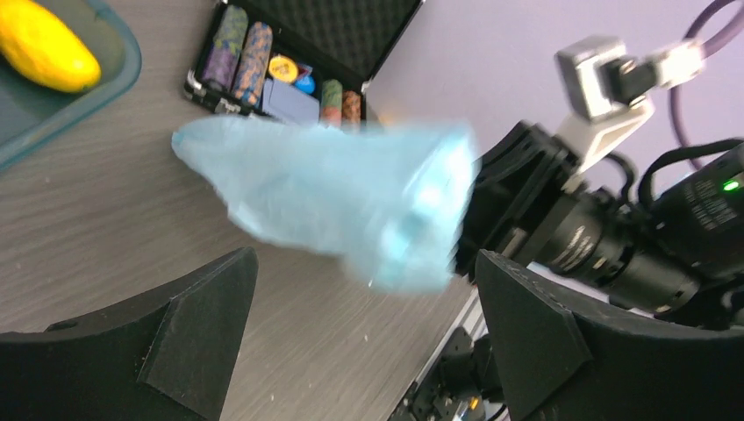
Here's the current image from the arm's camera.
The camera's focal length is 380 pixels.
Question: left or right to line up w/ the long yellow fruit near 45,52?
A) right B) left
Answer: B) left

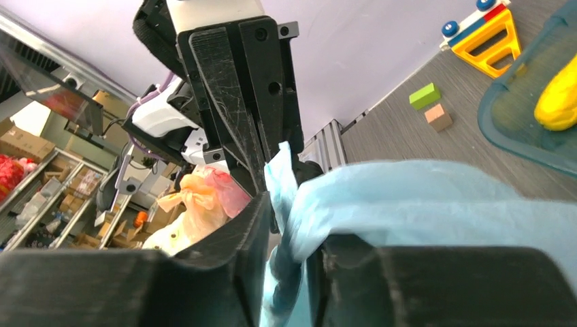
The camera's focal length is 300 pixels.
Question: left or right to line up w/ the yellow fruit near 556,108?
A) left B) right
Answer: B) right

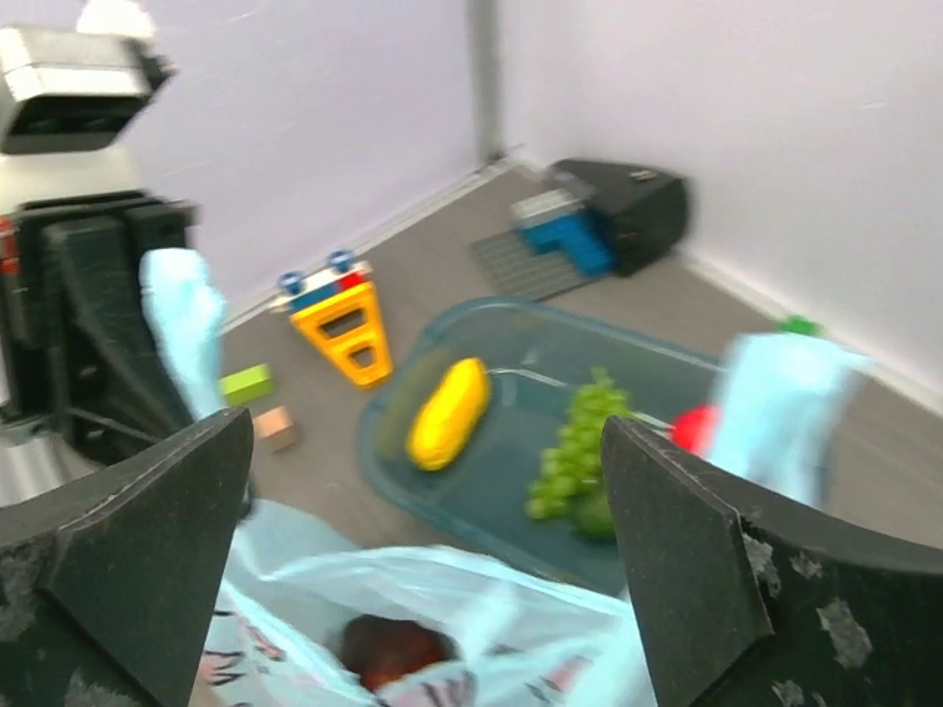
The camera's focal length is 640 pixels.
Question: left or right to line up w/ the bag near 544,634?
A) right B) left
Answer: A) right

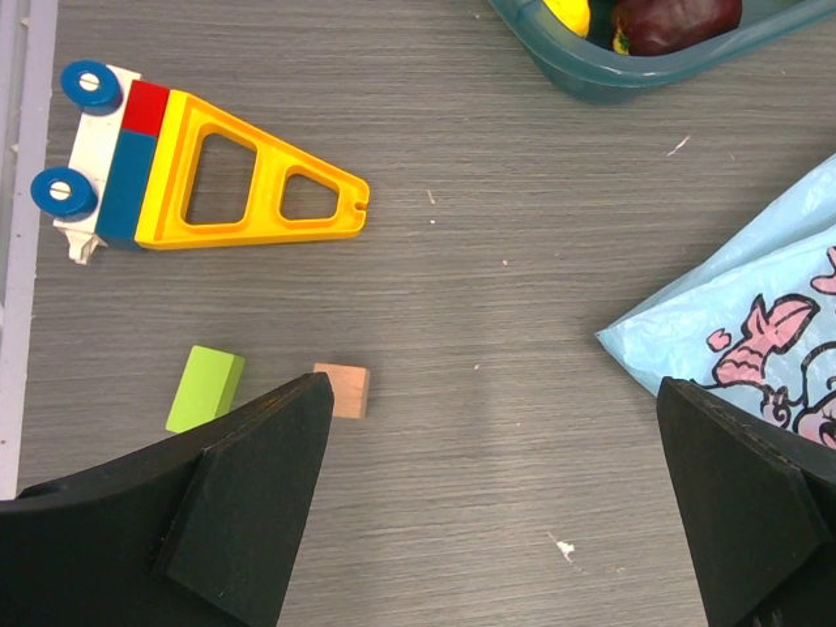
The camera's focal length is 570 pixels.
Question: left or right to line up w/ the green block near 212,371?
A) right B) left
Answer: B) left

